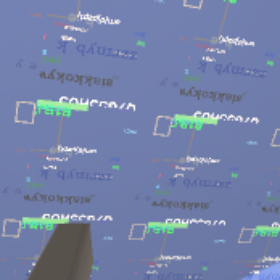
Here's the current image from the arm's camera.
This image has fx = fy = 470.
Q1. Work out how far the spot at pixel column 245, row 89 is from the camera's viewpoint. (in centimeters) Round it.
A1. About 18cm from the camera.

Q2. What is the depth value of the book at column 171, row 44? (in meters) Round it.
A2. It's 0.17m away.

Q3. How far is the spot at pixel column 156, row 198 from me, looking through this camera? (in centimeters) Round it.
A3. Around 20cm.

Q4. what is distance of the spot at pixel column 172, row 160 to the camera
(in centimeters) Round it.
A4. 19cm or so.

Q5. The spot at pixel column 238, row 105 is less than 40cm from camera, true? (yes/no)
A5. yes

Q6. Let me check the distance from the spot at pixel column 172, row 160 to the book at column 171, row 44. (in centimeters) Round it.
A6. I get 5cm.

